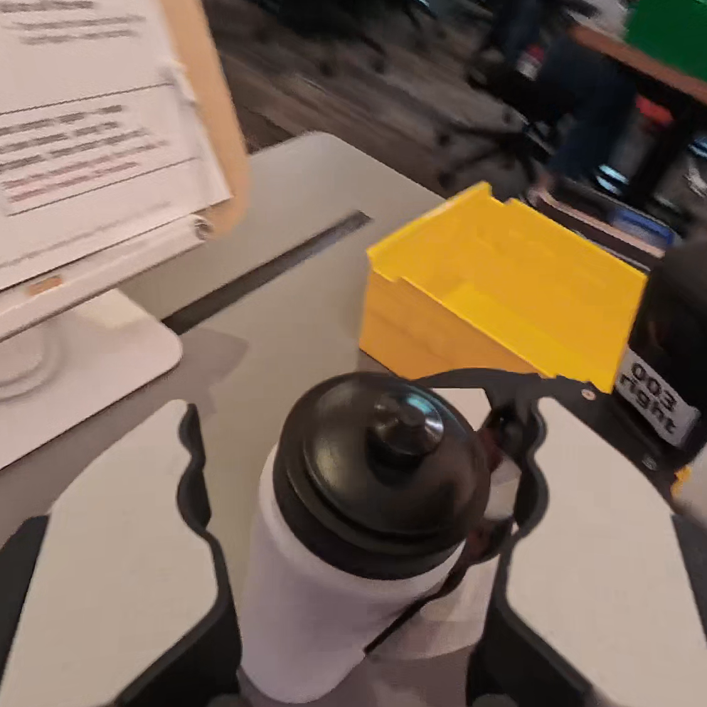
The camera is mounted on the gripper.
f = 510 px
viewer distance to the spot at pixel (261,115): 2356 millimeters
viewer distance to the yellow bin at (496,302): 582 millimeters
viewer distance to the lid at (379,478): 132 millimeters
